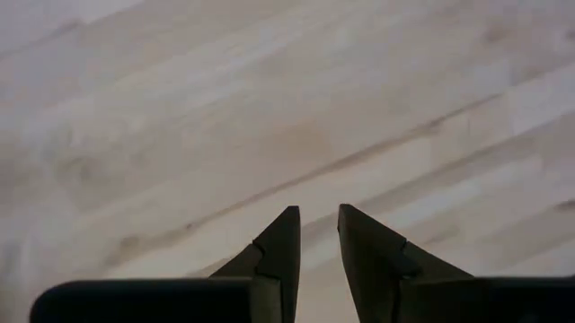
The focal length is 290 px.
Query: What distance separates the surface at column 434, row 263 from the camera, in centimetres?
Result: I'd say 6.3 centimetres.
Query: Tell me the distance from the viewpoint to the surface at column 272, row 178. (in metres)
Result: Somewhere near 0.265 metres.
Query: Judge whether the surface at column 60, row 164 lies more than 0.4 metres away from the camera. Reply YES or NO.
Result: NO
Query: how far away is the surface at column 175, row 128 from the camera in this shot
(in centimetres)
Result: That's 24.7 centimetres.
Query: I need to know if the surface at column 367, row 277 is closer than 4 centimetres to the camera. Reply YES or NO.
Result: NO
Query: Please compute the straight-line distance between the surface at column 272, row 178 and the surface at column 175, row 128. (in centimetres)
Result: Around 9.4 centimetres.
